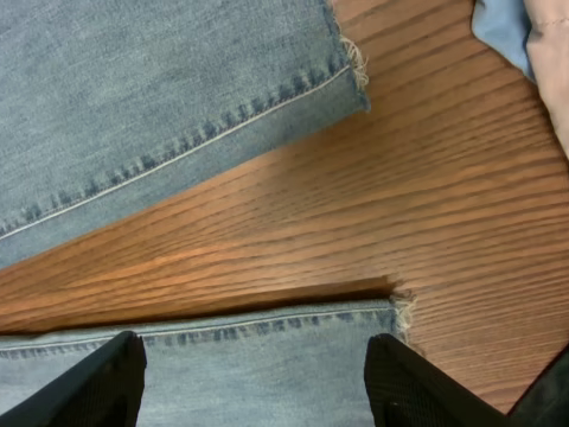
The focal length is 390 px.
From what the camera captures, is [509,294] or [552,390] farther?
[552,390]

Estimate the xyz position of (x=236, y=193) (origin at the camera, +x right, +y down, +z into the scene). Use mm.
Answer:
(-31, -12, 242)

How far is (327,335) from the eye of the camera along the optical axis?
0.911 ft

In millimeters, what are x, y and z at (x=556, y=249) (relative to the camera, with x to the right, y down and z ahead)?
(162, 22, 241)

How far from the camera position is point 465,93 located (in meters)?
0.212

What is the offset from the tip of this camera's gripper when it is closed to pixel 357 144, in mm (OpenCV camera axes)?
(49, -74, 131)

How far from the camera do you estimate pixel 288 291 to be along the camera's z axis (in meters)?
0.266

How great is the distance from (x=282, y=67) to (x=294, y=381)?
0.741 feet

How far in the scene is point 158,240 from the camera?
0.259 m

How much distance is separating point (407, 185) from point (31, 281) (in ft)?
0.917

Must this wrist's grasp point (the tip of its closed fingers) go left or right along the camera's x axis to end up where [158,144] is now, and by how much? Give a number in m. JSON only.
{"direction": "left", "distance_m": 0.071}

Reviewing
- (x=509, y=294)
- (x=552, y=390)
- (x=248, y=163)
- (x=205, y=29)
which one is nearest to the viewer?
(x=205, y=29)

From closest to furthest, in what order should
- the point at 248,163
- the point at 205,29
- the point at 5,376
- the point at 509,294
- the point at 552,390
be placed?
the point at 205,29, the point at 248,163, the point at 509,294, the point at 552,390, the point at 5,376

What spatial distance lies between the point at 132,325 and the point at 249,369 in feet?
0.318

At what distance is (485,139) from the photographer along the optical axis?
0.220 m

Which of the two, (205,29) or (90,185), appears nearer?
(205,29)

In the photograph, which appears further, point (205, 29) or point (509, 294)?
point (509, 294)

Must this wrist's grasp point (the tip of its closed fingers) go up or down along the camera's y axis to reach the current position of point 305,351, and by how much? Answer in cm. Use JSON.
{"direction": "down", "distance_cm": 6.7}

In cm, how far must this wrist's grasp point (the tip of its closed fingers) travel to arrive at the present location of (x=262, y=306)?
18.1

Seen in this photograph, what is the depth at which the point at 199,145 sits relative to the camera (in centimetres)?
23.2

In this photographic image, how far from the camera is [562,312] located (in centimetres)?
25.7

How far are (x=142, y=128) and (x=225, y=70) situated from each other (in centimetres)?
6.3

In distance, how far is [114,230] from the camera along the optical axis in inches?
10.17

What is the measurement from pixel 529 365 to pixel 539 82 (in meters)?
0.191

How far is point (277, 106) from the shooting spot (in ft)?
0.723

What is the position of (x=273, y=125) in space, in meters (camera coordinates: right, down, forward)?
(-0.007, -0.052, 0.225)

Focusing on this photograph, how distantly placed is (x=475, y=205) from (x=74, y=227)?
0.262 meters
